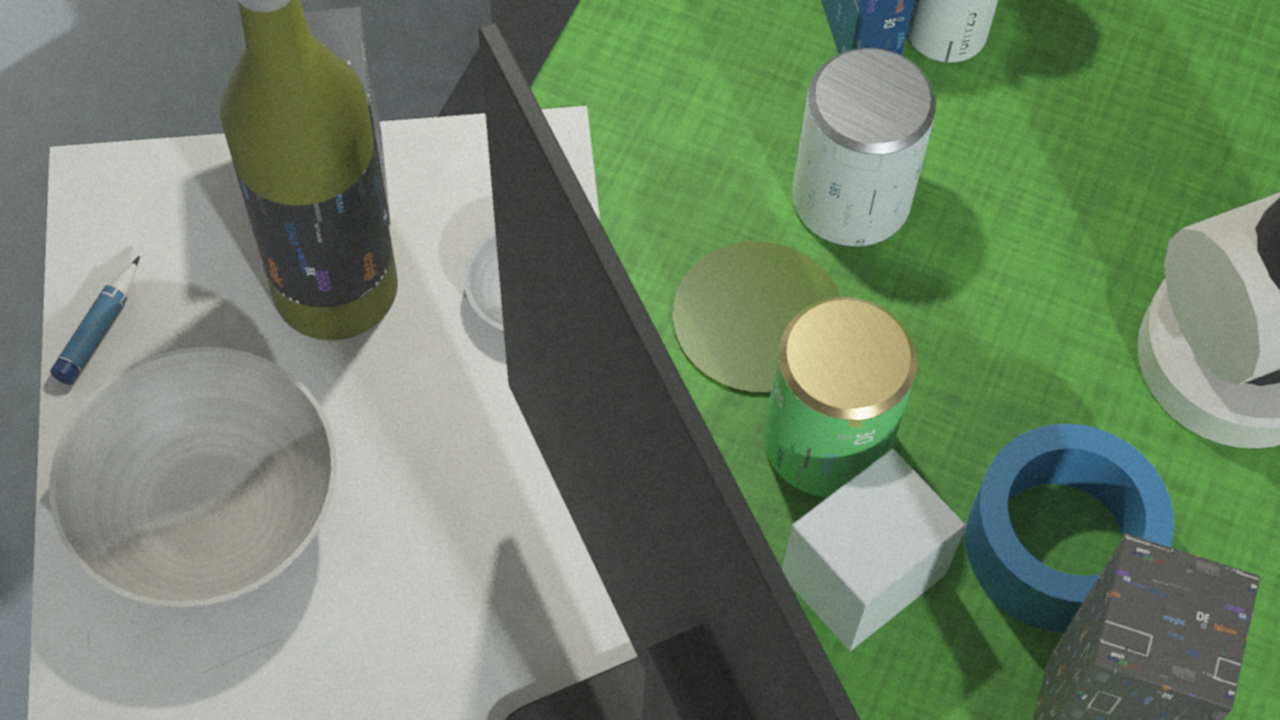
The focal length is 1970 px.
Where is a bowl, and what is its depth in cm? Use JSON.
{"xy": [193, 477], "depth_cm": 112.4}
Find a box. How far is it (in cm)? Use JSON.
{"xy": [1152, 640], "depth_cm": 90.2}
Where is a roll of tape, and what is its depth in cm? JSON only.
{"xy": [1072, 466], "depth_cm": 111.7}
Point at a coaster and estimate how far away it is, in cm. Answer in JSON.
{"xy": [744, 310], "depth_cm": 118.5}
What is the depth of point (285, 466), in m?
1.12
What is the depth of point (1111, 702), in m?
0.93
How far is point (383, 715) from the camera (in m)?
1.06
